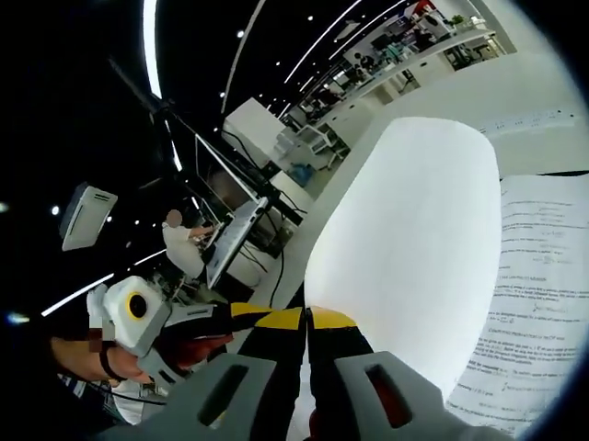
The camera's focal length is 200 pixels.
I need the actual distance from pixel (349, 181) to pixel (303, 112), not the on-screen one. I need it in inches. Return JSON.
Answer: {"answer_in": 198.7}
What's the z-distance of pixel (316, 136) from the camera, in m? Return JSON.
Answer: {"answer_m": 2.943}
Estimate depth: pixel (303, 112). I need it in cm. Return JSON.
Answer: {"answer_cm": 461.8}
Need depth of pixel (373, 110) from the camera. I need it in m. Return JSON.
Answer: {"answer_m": 2.036}
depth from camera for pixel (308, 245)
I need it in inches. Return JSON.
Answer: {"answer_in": 16.9}
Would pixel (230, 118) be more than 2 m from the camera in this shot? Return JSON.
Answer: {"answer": true}
